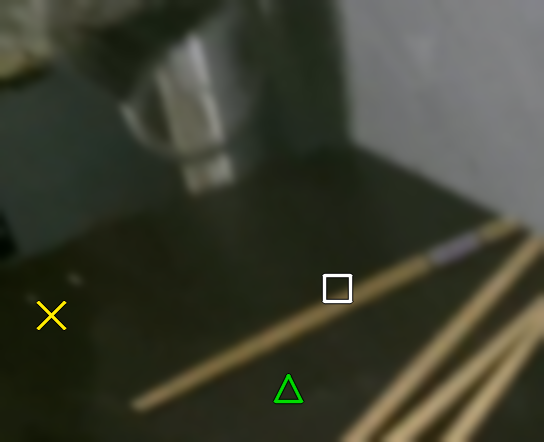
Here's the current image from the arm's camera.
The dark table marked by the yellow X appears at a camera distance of 16.4 inches.
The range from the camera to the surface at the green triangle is 10.5 inches.
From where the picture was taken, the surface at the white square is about 13.2 inches away.
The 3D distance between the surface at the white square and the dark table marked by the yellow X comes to 8.4 inches.
